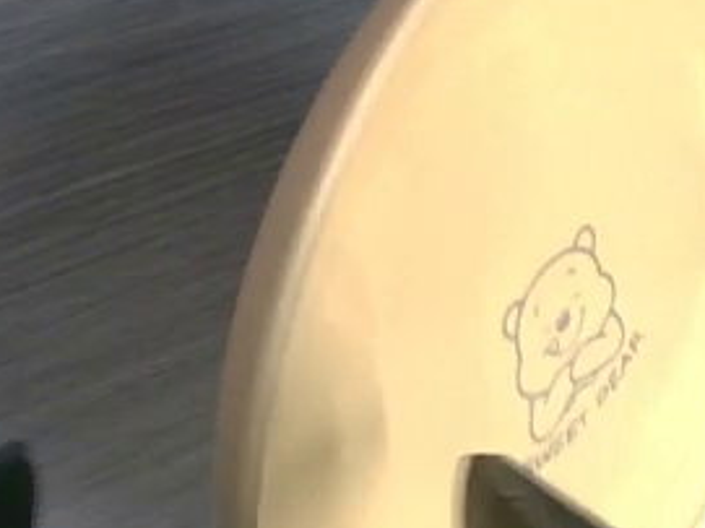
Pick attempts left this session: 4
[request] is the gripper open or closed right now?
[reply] It's open
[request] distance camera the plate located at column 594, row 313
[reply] 213 mm.
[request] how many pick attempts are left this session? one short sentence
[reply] There are 4 pick attempts left.
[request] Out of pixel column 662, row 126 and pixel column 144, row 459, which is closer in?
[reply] Pixel column 662, row 126.
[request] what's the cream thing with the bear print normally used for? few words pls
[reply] Serving or holding food
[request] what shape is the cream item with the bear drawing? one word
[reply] Round
